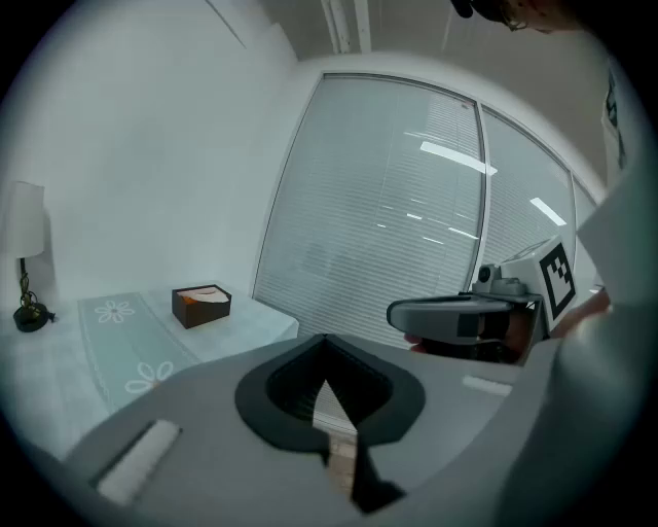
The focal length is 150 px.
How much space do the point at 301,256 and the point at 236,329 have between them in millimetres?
450

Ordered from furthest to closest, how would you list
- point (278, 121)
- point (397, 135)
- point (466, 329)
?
point (278, 121) > point (397, 135) > point (466, 329)

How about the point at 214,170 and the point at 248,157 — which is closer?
the point at 214,170

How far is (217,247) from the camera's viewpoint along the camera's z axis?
842 millimetres

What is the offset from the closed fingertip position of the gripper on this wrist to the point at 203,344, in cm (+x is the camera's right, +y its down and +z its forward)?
(-40.5, 20.6, 26.6)

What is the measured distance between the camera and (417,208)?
26.85 inches

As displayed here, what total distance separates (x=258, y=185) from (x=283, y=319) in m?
0.750

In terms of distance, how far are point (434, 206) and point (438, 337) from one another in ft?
2.611

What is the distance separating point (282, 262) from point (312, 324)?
36.6 centimetres

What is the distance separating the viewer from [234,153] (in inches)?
28.69

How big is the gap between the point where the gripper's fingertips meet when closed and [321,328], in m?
0.735

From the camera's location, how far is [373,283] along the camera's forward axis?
0.730 m

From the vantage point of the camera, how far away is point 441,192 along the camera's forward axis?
65.4cm

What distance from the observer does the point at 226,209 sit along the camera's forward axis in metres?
0.830

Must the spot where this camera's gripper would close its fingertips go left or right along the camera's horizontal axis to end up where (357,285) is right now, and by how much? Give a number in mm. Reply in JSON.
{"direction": "right", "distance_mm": 130}

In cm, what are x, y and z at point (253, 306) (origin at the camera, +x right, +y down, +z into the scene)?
(-38.9, 22.7, 73.8)

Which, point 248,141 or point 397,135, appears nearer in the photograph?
point 397,135

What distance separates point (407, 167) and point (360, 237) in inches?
17.93

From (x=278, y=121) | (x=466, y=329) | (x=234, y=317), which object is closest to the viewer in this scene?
(x=466, y=329)

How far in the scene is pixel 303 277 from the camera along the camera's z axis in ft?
2.587

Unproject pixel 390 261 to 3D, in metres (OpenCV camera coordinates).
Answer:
(0.294, -0.002, 0.714)

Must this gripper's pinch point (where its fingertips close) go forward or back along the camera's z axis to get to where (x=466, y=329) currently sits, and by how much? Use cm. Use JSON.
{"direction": "back", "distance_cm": 2.4}

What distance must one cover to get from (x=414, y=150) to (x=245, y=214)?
1.015 m

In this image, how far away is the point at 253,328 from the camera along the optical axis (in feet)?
1.846

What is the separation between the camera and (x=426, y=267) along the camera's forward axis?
0.685 m

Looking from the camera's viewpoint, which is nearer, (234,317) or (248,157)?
(234,317)

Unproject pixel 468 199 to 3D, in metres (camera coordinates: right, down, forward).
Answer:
(0.741, -0.336, 0.626)
